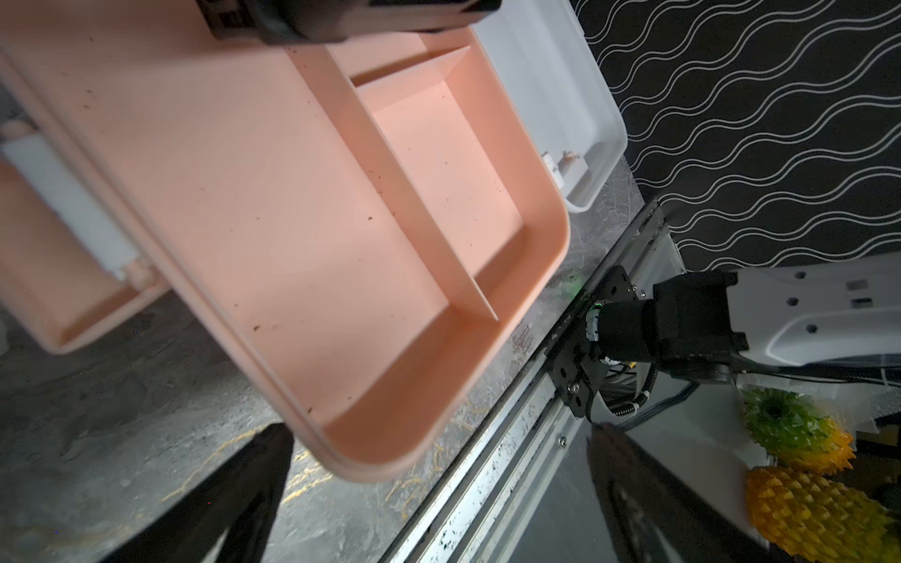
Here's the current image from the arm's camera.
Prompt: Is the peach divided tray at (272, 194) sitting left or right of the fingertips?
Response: Left

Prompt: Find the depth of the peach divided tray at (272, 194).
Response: 125 millimetres

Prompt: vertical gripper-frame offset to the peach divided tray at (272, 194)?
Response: Up: 55 millimetres

